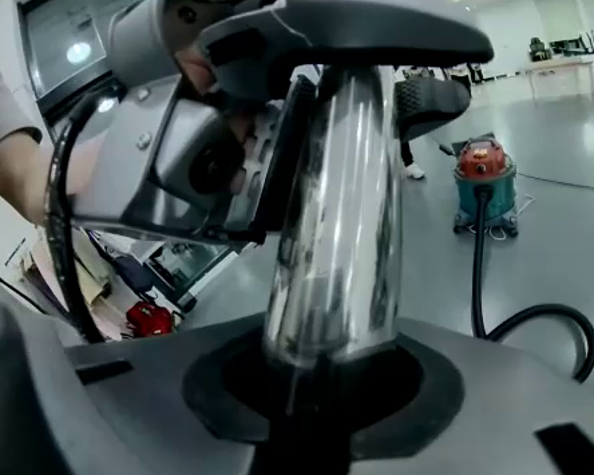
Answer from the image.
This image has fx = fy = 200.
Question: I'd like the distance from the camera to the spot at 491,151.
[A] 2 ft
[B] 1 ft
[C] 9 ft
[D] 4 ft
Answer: A

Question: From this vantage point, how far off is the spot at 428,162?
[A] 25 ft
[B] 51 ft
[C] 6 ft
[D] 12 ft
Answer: C

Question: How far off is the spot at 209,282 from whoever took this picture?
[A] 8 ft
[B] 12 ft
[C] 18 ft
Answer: A

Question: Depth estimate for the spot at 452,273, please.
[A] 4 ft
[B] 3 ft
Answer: B

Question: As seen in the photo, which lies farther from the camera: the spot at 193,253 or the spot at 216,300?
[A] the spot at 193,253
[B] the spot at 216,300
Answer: A

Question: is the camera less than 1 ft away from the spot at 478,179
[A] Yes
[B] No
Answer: B

